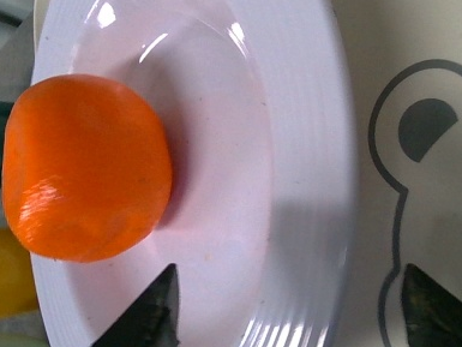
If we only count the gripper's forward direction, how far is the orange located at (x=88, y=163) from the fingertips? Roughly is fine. 7 cm
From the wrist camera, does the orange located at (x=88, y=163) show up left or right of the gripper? Left
